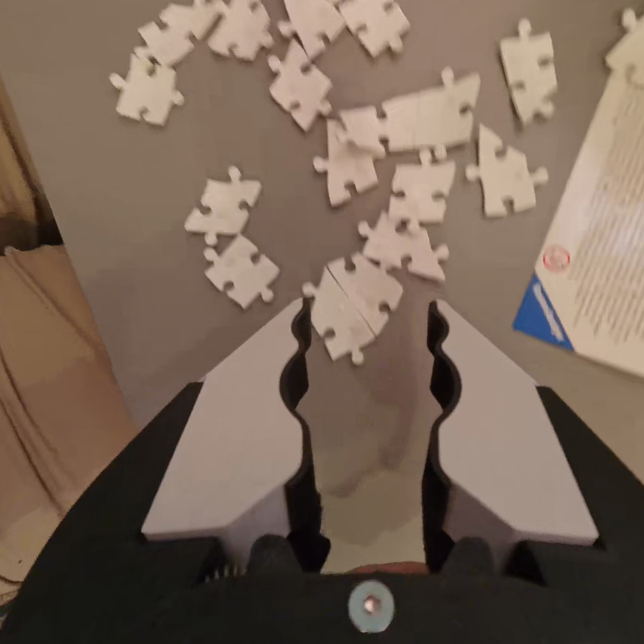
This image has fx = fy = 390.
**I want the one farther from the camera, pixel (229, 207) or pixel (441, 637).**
Pixel (229, 207).

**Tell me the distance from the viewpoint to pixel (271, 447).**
About 77 millimeters.

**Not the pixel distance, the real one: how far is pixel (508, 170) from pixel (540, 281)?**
About 54 millimeters.

